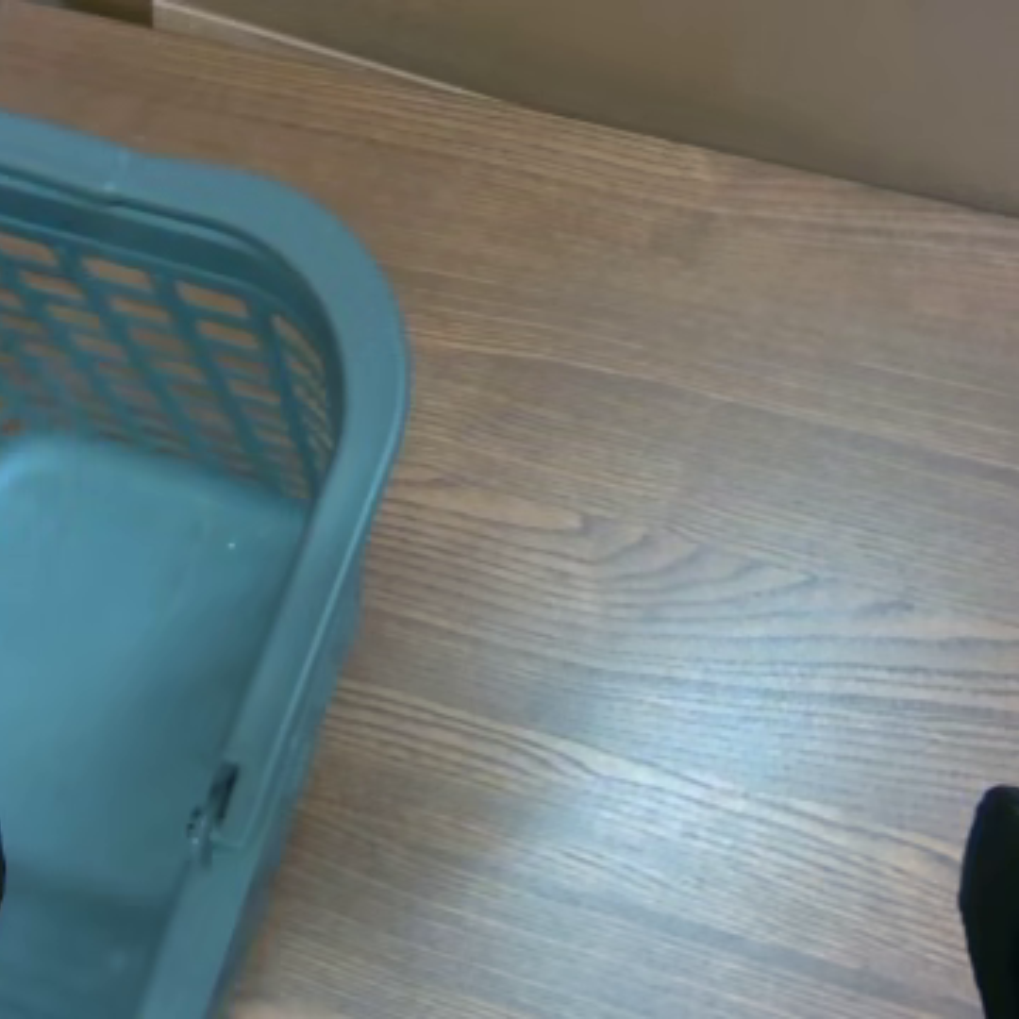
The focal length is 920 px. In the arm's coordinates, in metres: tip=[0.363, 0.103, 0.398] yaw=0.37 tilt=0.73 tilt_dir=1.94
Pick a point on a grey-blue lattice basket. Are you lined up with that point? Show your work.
Grey-blue lattice basket: at (363, 341)
Going straight down, the gripper lands at: (463, 784)
Offset right in the picture ≈ -0.027 m
Offset up in the picture ≈ 0.118 m
Picture right, in the arm's axes = (cos(yaw), sin(yaw)) = (cos(0.37), sin(0.37)) = (0.932, 0.362)
Picture up, in the arm's axes = (-sin(yaw), cos(yaw)) = (-0.362, 0.932)
Move = offset right × picture right + offset up × picture up = -0.027 × (0.932, 0.362) + 0.118 × (-0.362, 0.932) = (-0.068, 0.100) m
Target = tip + move = (0.363, 0.103) + (-0.068, 0.100) = (0.295, 0.203) m
Distance to move = √((-0.068)² + 0.100²) = 0.121 m
Lined up (within 0.02 m)? 0.121 ≥ 0.02, so no
